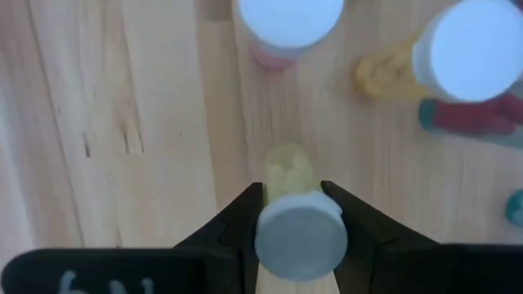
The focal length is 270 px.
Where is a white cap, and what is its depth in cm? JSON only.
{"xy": [300, 242], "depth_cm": 7.6}
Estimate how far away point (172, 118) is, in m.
0.17
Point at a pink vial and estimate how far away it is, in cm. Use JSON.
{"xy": [288, 24], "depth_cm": 6.4}
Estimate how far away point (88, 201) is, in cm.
18.1
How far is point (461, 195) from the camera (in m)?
0.14
